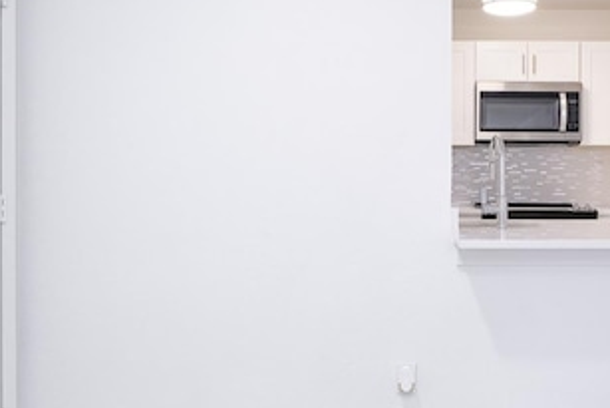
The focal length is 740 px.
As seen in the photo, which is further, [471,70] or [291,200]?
[471,70]

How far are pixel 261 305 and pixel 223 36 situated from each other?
1.06 m

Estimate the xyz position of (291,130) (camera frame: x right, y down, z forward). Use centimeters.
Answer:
(-5, -29, 292)

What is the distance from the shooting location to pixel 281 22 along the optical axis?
291 cm

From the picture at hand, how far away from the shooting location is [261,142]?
2.94 m

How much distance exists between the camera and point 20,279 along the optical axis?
3074 millimetres

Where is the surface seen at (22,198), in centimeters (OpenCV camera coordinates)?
(-108, -3, 307)

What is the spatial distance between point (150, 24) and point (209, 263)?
3.14 feet

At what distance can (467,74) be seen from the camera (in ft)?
16.7

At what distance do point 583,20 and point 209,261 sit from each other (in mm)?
3838

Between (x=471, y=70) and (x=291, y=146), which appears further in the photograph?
(x=471, y=70)

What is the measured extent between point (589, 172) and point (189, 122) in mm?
3615

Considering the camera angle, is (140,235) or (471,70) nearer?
(140,235)

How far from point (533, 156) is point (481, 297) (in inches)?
117

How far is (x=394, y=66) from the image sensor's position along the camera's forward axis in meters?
2.87

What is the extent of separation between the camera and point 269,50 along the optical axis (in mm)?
2923

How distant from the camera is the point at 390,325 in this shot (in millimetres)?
2914

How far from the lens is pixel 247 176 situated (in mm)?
2950

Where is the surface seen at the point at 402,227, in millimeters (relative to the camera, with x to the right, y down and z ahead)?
(385, 93, 2891)

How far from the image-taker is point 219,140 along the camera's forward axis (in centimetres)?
296

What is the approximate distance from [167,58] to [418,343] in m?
1.48
